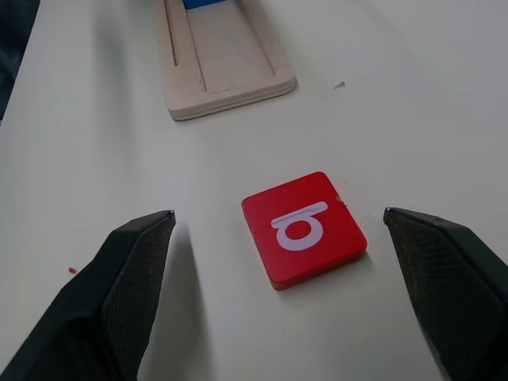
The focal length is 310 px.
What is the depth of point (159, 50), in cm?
16.9
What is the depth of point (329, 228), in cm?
9.8
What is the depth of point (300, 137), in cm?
13.6
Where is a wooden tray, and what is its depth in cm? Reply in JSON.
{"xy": [225, 59], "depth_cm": 16.4}
